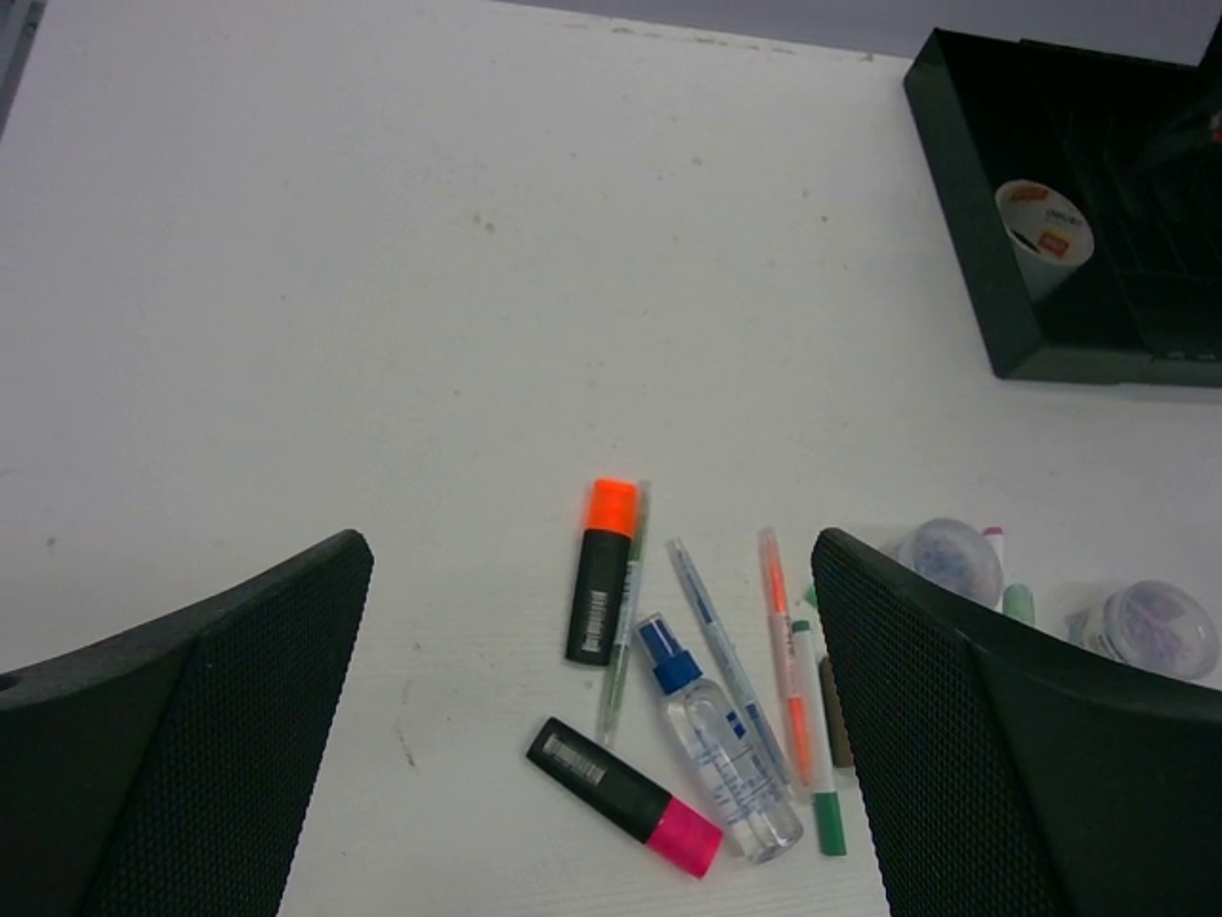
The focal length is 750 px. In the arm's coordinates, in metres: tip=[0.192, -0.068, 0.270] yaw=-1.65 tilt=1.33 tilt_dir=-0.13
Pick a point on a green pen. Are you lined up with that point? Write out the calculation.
Green pen: pixel (613, 682)
Going straight down, the gripper lands at: (510, 746)
Gap right in the picture ≈ 0.052 m
Gap up in the picture ≈ 0.032 m
Picture right, in the arm's axes = (cos(yaw), sin(yaw)) = (cos(-1.65), sin(-1.65)) = (-0.079, -0.997)
Picture up, in the arm's axes = (-sin(yaw), cos(yaw)) = (0.997, -0.079)
Move = gap right × picture right + gap up × picture up = 0.052 × (-0.079, -0.997) + 0.032 × (0.997, -0.079) = (0.028, -0.054) m
Target = tip + move = (0.192, -0.068) + (0.028, -0.054) = (0.220, -0.122) m
Length of the move = √(0.028² + (-0.054)²) = 0.061 m
Lined up (within 0.02 m)? 0.061 ≥ 0.02, so no
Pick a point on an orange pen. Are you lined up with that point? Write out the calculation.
Orange pen: pixel (770, 558)
Going straight down, the gripper lands at: (510, 746)
Gap right in the picture ≈ 0.146 m
Gap up in the picture ≈ 0.107 m
Picture right, in the arm's axes = (cos(yaw), sin(yaw)) = (cos(-1.65), sin(-1.65)) = (-0.079, -0.997)
Picture up, in the arm's axes = (-sin(yaw), cos(yaw)) = (0.997, -0.079)
Move = gap right × picture right + gap up × picture up = 0.146 × (-0.079, -0.997) + 0.107 × (0.997, -0.079) = (0.095, -0.154) m
Target = tip + move = (0.192, -0.068) + (0.095, -0.154) = (0.287, -0.222) m
Length of the move = √(0.095² + (-0.154)²) = 0.181 m
Lined up (within 0.02 m)? 0.181 ≥ 0.02, so no
